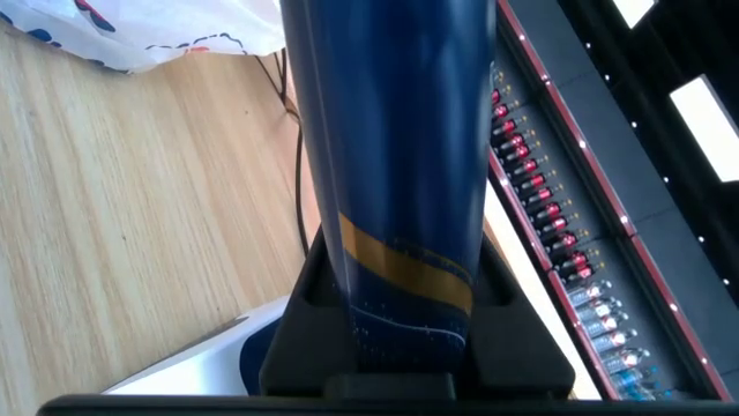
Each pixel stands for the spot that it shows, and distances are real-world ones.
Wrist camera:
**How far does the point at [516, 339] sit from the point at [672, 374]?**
200.5 cm

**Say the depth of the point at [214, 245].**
21.7 cm

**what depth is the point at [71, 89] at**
17.5 cm

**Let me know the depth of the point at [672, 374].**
154.0 cm

